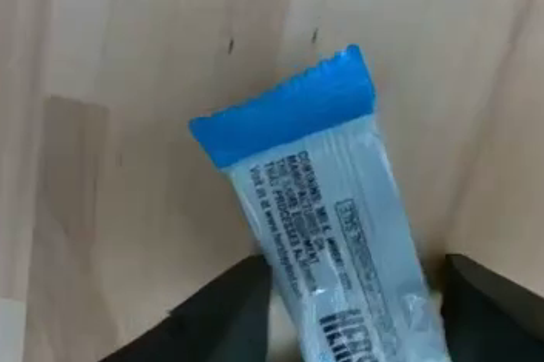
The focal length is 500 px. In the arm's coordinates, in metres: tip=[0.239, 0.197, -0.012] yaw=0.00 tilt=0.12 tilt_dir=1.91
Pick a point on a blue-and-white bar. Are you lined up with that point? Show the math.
Blue-and-white bar: pixel (338, 290)
Going straight down, the gripper lands at: (367, 280)
Error right in the picture ≈ -0.006 m
Error up in the picture ≈ 0.005 m
Picture right, in the arm's axes = (cos(yaw), sin(yaw)) = (cos(0.00), sin(0.00)) = (1.000, 0.000)
Picture up, in the arm's axes = (-sin(yaw), cos(yaw)) = (0.000, 1.000)
Move = error right × picture right + error up × picture up = -0.006 × (1.000, 0.000) + 0.005 × (0.000, 1.000) = (-0.006, 0.005) m
Goal = tip + move = (0.239, 0.197) + (-0.006, 0.005) = (0.233, 0.202) m
Distance to move = √((-0.006)² + 0.005²) = 0.008 m
Lined up (within 0.02 m)? 0.008 < 0.02, so yes
